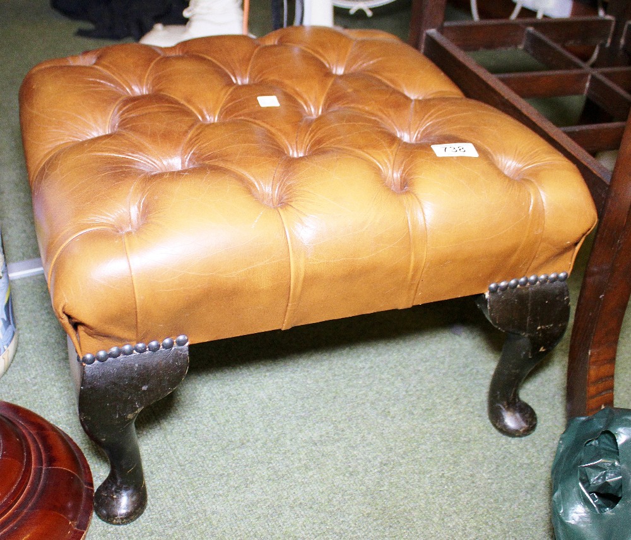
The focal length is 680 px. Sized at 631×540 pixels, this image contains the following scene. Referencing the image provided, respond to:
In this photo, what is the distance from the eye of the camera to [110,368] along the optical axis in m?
0.74

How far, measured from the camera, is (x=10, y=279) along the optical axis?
1326 mm

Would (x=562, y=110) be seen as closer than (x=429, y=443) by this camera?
No

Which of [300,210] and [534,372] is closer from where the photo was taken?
[300,210]

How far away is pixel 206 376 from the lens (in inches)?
45.1

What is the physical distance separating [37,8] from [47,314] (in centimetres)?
160

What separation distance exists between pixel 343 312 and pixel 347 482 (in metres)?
0.31

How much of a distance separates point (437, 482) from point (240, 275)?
1.59 feet

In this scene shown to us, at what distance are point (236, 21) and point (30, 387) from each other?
1157 millimetres

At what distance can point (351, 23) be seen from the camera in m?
2.46

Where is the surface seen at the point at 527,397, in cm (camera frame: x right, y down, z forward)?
(36, 22, 116)

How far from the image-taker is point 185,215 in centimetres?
73

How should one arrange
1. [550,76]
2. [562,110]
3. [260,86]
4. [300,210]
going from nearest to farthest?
[300,210]
[260,86]
[550,76]
[562,110]

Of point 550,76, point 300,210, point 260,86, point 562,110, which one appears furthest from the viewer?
point 562,110

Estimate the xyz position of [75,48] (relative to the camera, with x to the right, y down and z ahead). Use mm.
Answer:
(-763, -705, 2166)

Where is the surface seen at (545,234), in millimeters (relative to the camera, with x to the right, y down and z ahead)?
(286, -44, 846)

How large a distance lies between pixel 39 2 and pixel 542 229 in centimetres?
221

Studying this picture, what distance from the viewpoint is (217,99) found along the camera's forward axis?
0.98m

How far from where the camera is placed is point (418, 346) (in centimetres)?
124

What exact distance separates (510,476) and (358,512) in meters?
0.24

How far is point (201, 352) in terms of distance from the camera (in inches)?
46.7

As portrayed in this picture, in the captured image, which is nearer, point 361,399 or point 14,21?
point 361,399

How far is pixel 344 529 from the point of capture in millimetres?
928
